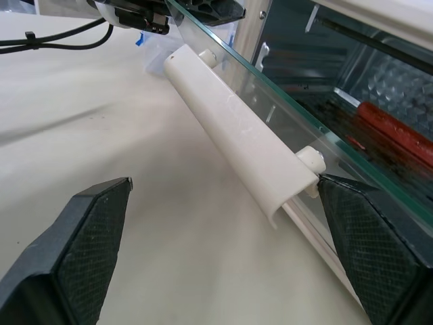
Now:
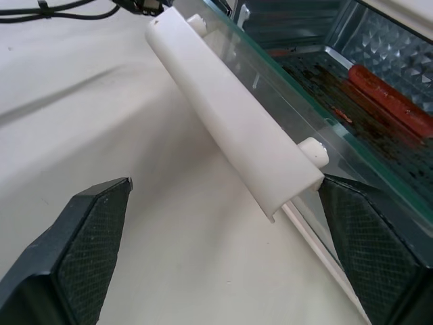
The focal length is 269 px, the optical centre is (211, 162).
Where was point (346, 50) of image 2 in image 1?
[353, 92]
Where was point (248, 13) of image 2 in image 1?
[268, 50]
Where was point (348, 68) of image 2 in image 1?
[357, 106]
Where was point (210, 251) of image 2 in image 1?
[230, 281]
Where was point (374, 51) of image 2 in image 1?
[380, 93]
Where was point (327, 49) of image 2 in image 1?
[336, 89]
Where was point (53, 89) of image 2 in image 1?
[72, 114]
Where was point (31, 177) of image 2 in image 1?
[44, 195]
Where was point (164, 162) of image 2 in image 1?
[181, 187]
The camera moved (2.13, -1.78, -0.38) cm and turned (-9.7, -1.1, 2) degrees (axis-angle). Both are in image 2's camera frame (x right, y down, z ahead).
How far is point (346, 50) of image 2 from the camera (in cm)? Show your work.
In image 1: (353, 92)
Lens distortion: small
Corrected for the turn = (353, 92) rotated by (9.7, 1.1, -2) degrees = (365, 34)
Disparity in x = 365 − 346 = 19 px
Pixels from centre = 365 − 211 = 154 px
Depth = (focal length × move right − pixels from centre × move ahead) ÷ disparity = (269 × 2.13 − 154 × (-0.38)) ÷ 19 = (572.97 − (-58.52)) ÷ 19 = 631.49 ÷ 19 = 33.2 cm
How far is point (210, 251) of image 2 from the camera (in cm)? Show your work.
In image 1: (230, 281)
Lens distortion: small
Corrected for the turn = (230, 281) rotated by (9.7, 1.1, -2) degrees = (237, 229)
Disparity in x = 237 − 210 = 27 px
Pixels from centre = 237 − 211 = 26 px
Depth = (focal length × move right − pixels from centre × move ahead) ÷ disparity = (269 × 2.13 − 26 × (-0.38)) ÷ 27 = (572.97 − (-9.88)) ÷ 27 = 582.85 ÷ 27 = 21.6 cm
